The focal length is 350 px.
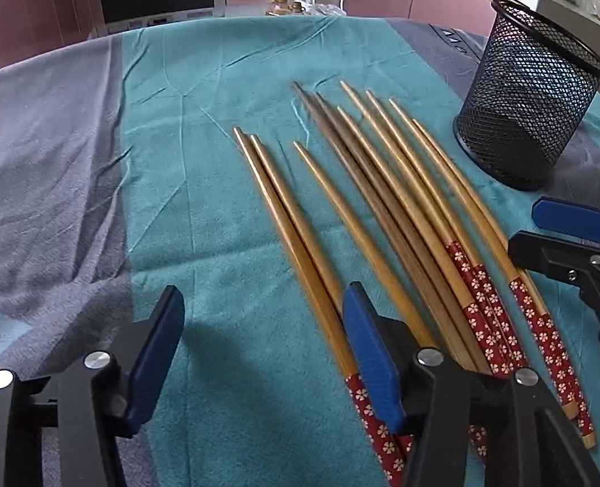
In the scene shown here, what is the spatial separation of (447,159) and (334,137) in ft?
0.22

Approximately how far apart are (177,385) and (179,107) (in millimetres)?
153

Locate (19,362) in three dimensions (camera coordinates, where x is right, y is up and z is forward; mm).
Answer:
(-101, -49, 92)

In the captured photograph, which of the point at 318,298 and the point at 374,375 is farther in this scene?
the point at 318,298

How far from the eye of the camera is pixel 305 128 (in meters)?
0.18

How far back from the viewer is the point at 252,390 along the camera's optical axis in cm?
10.7

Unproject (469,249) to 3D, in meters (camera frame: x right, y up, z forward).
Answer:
(0.077, -0.004, 0.145)

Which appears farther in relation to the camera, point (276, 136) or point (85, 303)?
point (276, 136)

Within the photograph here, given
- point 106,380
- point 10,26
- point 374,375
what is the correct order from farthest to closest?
point 10,26
point 374,375
point 106,380

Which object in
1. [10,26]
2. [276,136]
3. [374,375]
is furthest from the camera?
[10,26]

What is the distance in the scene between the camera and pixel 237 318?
12.0 cm

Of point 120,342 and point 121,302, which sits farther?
point 121,302

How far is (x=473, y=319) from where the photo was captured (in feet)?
0.41

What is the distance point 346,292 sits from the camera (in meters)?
0.12

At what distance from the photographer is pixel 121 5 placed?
5.011 feet

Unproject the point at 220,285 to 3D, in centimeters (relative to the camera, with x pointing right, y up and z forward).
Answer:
(-2.9, -1.6, 12.7)

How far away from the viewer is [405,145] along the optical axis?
0.18 m

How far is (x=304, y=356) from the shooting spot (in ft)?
0.38

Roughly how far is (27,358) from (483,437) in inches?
6.64

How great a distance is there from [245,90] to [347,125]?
0.224 ft

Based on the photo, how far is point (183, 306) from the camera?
0.11 meters

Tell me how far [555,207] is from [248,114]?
0.590 ft

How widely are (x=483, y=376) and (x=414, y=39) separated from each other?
0.971ft
